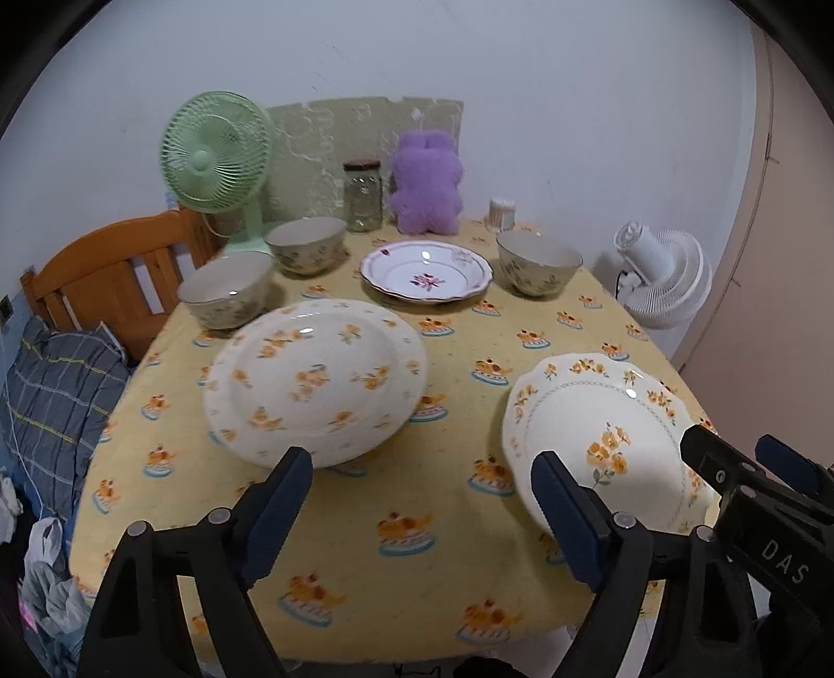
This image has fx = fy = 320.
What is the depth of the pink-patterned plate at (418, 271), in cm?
42.5
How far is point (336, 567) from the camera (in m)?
0.177
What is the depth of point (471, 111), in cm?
50.6
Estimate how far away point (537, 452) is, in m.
0.237
